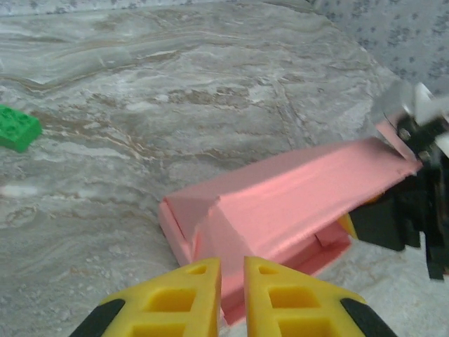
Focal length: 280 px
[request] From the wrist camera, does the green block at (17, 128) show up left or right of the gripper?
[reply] left
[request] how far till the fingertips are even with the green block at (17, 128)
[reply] 6.9 inches
